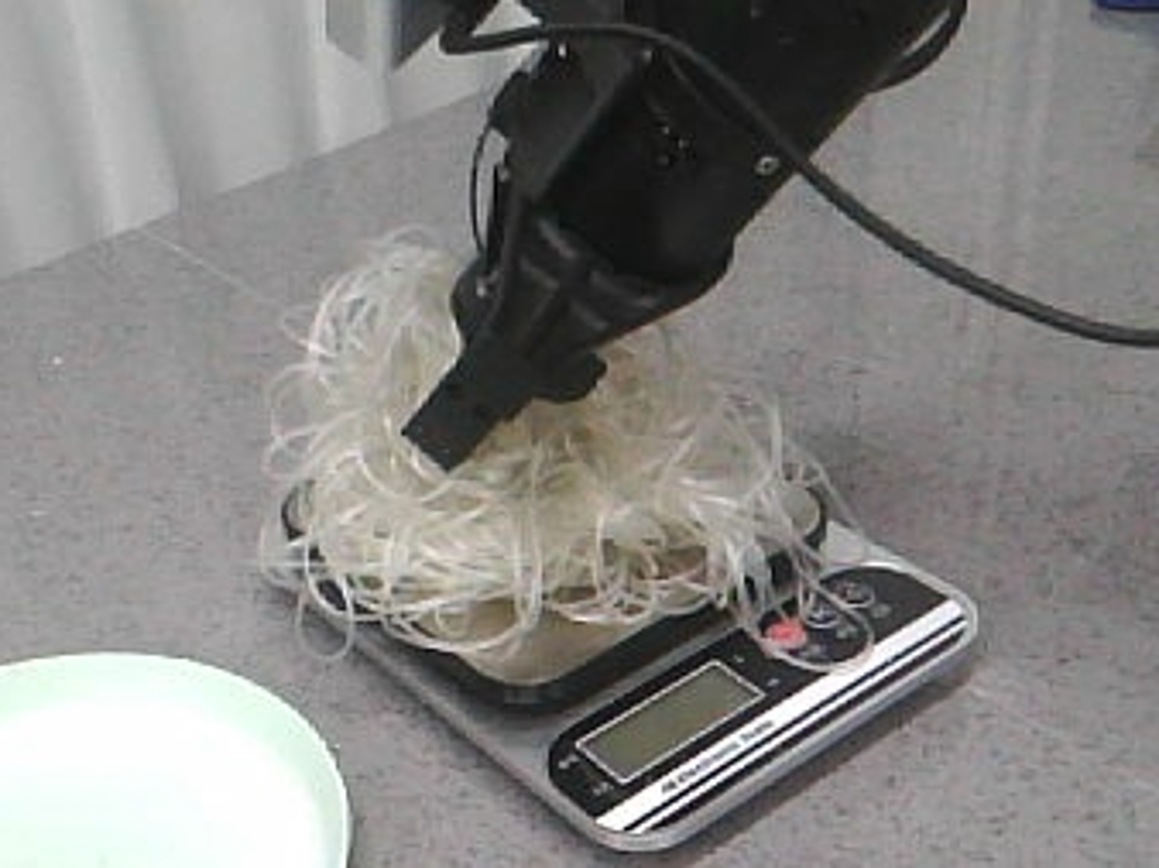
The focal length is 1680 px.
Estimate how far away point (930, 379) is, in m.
0.650
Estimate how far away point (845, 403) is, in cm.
64.3
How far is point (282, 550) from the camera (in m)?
0.560
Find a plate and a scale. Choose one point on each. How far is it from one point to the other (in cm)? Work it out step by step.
Plate: pixel (128, 780), depth ≈ 50.5 cm
Scale: pixel (649, 729), depth ≈ 47.3 cm
Difference across the image ≈ 15.4 cm
Depth difference = 50.5 − 47.3 = 3.2 cm
Straight-line distance = √(difference across the image² + depth difference²) = √(15.4² + 3.2²) = 15.7 cm
